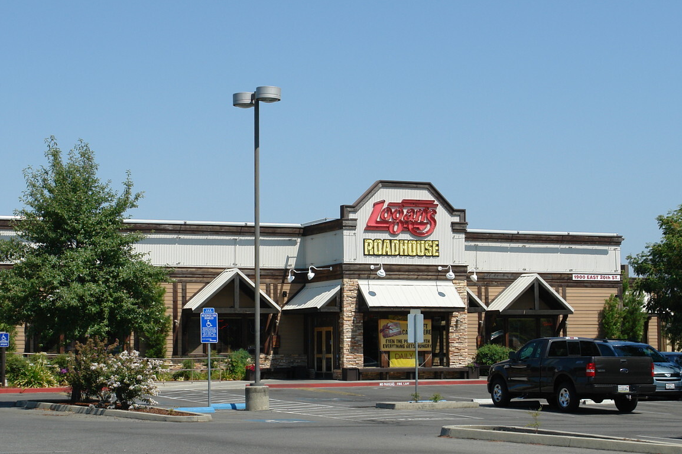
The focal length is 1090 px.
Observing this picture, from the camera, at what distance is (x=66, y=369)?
106ft

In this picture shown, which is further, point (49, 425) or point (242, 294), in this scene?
point (242, 294)

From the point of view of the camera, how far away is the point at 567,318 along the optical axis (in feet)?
175

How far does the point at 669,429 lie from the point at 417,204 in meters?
27.2

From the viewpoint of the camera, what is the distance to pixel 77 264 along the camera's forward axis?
3187 centimetres

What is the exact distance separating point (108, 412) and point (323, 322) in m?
21.3

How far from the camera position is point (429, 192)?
1929 inches

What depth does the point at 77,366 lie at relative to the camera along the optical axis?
29522mm

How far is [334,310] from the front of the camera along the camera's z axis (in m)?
46.3

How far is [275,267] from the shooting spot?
50.1 metres

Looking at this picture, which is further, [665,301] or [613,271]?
[613,271]

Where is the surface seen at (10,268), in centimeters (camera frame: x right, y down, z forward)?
(-1034, 130, 3407)

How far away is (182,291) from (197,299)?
108cm

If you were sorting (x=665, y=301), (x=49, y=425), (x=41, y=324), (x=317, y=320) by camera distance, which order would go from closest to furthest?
(x=49, y=425), (x=41, y=324), (x=665, y=301), (x=317, y=320)

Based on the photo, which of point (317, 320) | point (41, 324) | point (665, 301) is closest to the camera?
point (41, 324)

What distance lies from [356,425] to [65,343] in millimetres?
13002

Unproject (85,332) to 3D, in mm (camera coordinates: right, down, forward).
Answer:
(-7621, 3162, 32459)

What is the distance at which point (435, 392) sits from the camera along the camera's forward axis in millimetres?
37708

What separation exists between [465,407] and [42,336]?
13.1 meters

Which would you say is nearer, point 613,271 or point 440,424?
point 440,424

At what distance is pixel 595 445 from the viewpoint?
17.5 m

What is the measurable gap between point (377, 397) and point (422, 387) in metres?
6.72

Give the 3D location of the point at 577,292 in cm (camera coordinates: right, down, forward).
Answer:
(1170, 326, 5425)
